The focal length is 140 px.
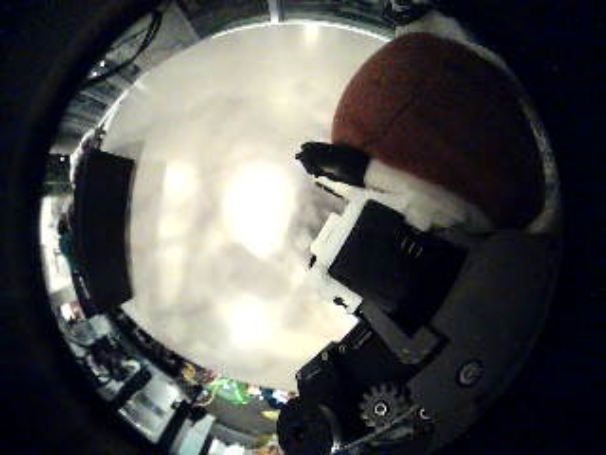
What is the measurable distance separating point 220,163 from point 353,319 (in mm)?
314

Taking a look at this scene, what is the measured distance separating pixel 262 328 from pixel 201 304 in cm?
11.3

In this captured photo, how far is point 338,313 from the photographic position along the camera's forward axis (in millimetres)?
193

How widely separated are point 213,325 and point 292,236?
0.729ft

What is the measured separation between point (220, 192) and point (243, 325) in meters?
0.214

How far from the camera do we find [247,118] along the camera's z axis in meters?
0.177

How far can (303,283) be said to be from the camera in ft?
0.626

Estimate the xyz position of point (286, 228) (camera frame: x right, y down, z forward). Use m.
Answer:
(-0.018, 0.005, 0.187)

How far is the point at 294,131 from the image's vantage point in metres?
0.178

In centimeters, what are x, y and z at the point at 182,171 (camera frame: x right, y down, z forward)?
(-19.3, -8.6, 18.1)

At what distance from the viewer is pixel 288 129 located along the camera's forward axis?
0.585 feet

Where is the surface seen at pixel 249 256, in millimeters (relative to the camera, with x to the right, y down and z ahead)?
(-72, 45, 189)

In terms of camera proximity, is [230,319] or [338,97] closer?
[338,97]

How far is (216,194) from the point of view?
184 millimetres

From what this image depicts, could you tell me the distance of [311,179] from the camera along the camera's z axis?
182mm

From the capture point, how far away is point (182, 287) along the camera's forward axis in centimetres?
19.1

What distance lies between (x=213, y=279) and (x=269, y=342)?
0.469 feet

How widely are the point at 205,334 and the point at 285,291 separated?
0.202 metres

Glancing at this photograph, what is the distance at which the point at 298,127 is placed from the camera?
0.584 feet
